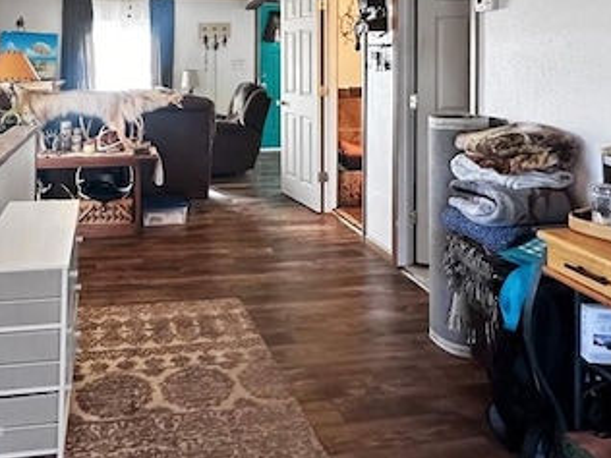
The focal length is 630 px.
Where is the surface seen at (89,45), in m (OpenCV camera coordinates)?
(-3.19, -2.71, 8.71)

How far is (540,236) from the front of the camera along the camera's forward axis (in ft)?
7.64

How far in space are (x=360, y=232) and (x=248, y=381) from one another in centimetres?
239

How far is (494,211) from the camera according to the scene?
2693 millimetres

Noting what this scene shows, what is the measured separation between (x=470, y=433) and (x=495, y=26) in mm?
1839

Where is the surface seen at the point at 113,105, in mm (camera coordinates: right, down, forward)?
(-1672, -1072, 5207)

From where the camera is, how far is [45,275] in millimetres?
1895

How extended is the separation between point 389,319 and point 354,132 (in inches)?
122

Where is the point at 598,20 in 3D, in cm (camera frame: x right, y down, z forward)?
(112, -82, 253)

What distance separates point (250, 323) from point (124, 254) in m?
1.45

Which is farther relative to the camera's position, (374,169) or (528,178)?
(374,169)

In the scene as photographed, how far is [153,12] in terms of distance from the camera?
8.90 meters

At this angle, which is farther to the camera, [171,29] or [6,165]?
[171,29]

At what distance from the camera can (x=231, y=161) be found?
7.17m

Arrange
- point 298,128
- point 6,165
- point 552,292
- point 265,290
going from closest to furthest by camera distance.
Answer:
point 552,292 → point 6,165 → point 265,290 → point 298,128

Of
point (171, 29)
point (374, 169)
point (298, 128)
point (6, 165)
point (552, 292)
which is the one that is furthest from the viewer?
point (171, 29)

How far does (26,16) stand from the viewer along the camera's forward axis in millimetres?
8439

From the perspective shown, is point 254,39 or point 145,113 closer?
point 145,113

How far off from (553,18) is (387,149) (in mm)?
1706

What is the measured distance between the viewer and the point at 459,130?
3.10 metres

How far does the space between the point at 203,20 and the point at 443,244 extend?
284 inches

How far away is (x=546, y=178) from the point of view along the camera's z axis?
8.89 feet

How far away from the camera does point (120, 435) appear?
2.35 m
